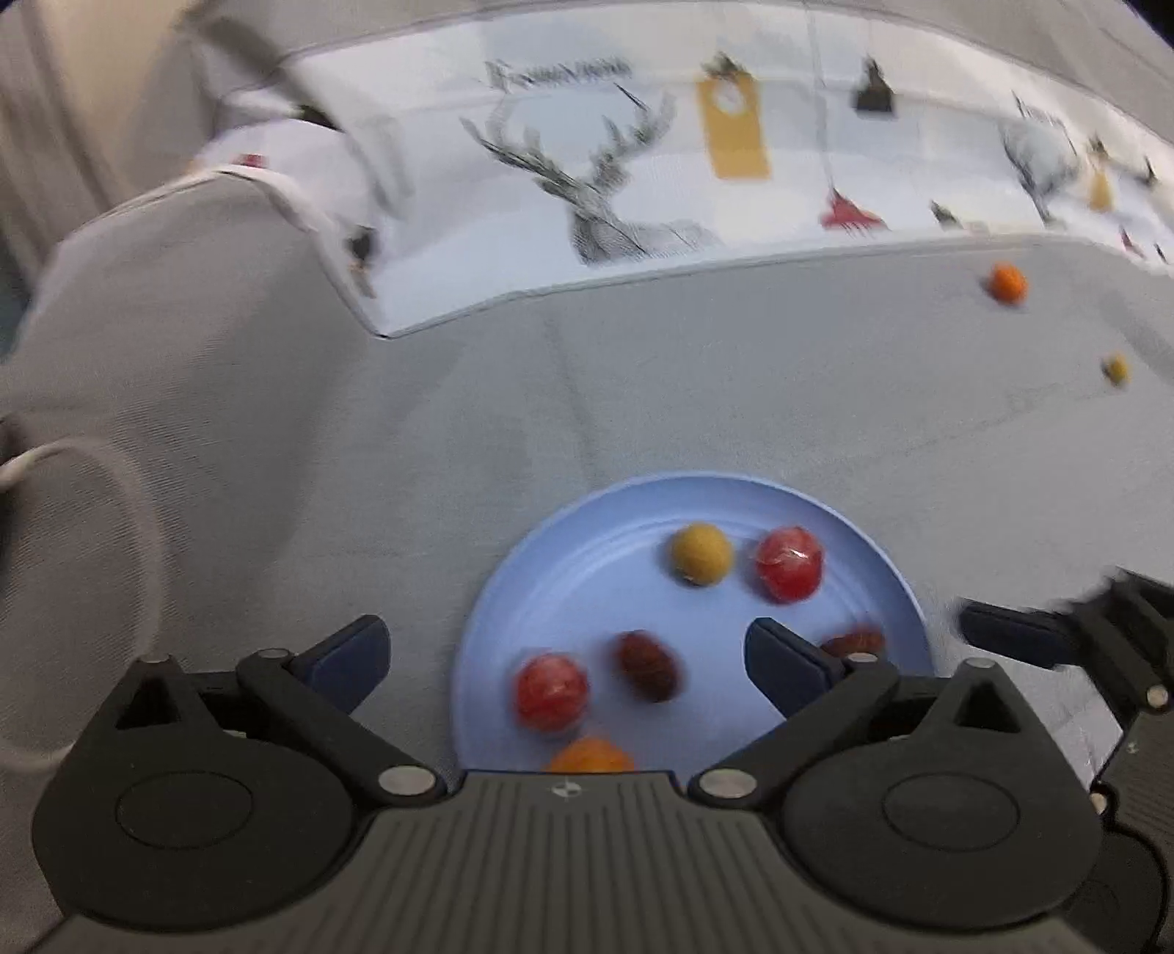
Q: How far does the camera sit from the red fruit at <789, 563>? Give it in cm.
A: 22.4 cm
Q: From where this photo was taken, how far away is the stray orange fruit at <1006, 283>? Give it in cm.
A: 34.8 cm
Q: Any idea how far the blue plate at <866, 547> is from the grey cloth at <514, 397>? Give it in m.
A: 0.221 m
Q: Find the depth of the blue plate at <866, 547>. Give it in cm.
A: 22.3 cm
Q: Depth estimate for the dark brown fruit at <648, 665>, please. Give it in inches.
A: 8.4 in
